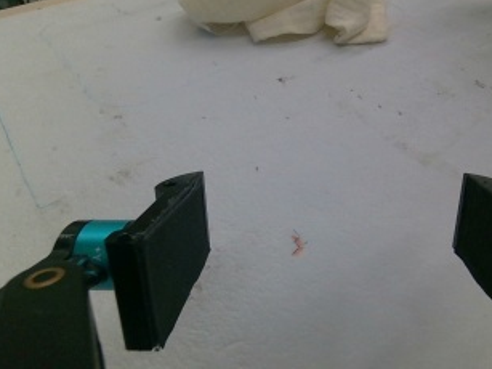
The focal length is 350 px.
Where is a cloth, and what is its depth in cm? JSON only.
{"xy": [278, 8], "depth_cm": 28.8}
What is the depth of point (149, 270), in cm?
6.7
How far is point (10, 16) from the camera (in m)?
0.33
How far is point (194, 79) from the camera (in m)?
0.26
